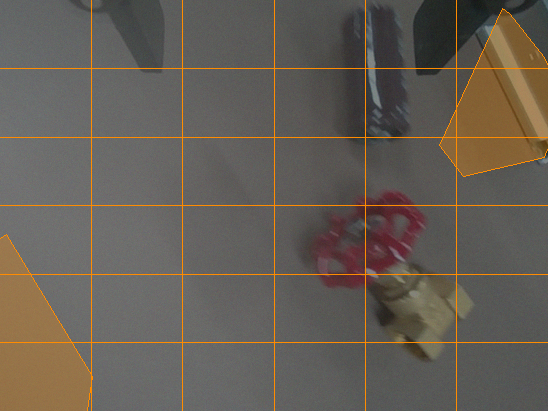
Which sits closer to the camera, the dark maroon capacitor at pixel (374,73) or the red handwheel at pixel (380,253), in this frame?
The red handwheel.
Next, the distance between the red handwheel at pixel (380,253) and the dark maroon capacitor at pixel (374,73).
92 millimetres.
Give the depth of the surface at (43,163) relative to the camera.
183 millimetres.
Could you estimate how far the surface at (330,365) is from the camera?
196 millimetres.
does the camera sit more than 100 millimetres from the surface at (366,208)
Yes.
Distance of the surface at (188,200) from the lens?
195 millimetres.
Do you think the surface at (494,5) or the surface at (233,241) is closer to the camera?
The surface at (494,5).
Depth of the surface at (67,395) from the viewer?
168 millimetres.
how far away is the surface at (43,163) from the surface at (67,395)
99 millimetres.
